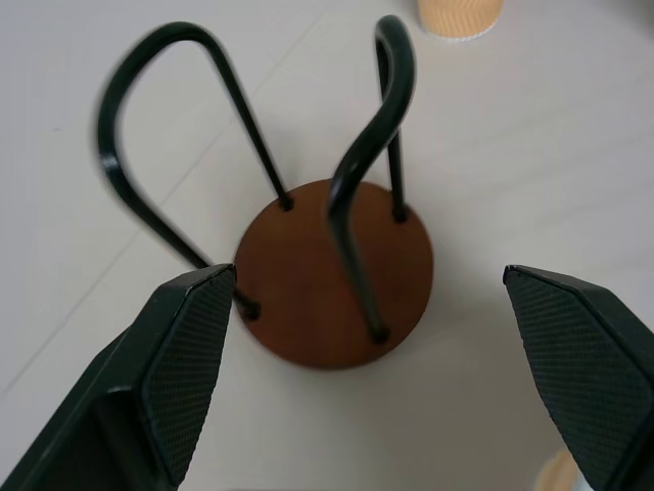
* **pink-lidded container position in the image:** Pink-lidded container not visible
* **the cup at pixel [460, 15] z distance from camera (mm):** 259
